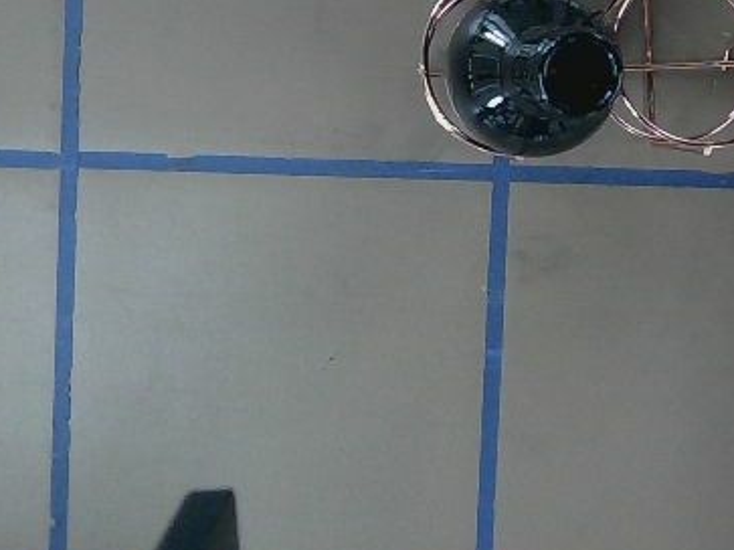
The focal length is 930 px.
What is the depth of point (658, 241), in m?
0.54
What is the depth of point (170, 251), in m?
0.53
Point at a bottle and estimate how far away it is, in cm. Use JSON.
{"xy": [534, 63], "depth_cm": 28.9}
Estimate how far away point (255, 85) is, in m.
0.53
